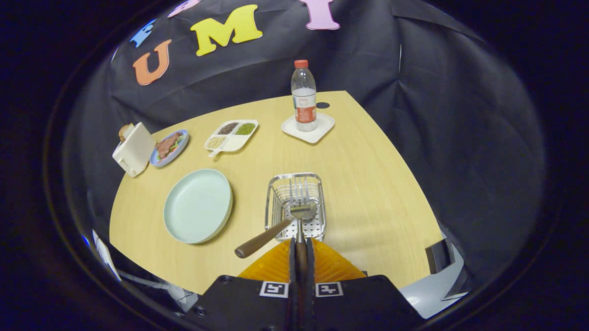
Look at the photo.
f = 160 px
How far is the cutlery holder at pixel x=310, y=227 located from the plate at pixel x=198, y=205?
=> 26.6 cm.
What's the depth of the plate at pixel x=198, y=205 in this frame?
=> 32.5 cm.
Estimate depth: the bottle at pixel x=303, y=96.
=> 35.6 cm.
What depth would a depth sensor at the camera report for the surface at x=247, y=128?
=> 49.7 cm.
